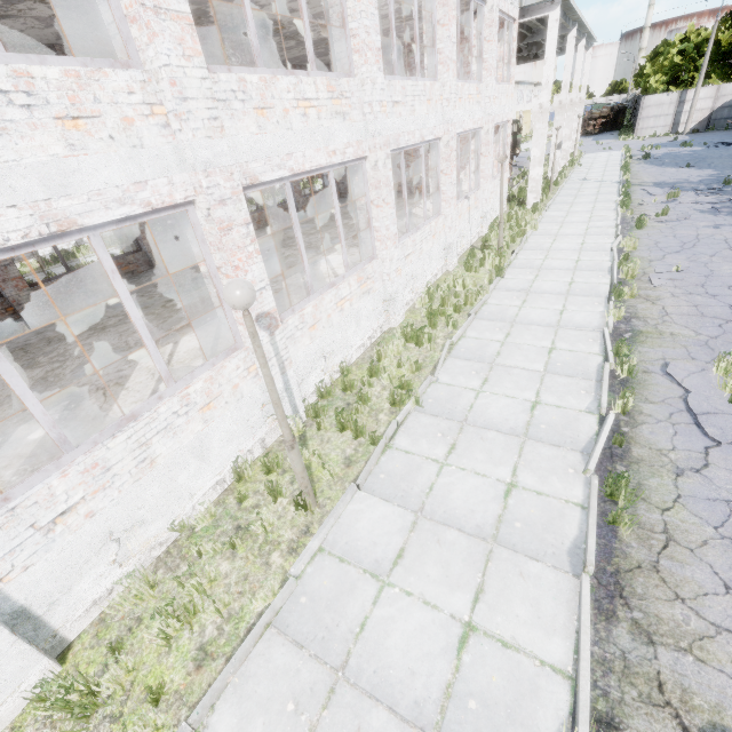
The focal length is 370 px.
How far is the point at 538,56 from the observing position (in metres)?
28.2

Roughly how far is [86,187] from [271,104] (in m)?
3.06

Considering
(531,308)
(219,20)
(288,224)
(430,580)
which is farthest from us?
(288,224)

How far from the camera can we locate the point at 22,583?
3.78 meters

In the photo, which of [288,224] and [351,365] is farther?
[288,224]

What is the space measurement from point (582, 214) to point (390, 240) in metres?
13.0

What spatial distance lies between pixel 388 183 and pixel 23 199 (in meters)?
6.68

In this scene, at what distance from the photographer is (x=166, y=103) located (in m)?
4.13

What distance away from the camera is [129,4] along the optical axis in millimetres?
3707

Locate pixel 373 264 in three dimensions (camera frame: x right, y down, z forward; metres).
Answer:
(0.18, -2.41, 8.72)

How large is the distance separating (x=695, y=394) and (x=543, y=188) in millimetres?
19221

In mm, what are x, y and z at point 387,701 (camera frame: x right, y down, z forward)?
(200, 3167, 3453)

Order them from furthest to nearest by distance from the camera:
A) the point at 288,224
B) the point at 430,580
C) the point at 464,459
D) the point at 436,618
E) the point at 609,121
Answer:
the point at 609,121
the point at 288,224
the point at 464,459
the point at 430,580
the point at 436,618

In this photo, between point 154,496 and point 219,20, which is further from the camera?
point 219,20

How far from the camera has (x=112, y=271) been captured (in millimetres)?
4109

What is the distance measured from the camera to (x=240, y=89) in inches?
195

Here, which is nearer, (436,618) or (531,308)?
(436,618)

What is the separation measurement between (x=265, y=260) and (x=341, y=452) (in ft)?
30.0

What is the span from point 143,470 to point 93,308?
29.3ft

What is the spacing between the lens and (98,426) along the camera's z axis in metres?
5.81

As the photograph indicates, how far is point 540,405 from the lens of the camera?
21.5 ft

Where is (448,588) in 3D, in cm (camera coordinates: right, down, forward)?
(95, 256, 421)

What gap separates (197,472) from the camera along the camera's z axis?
5406 millimetres
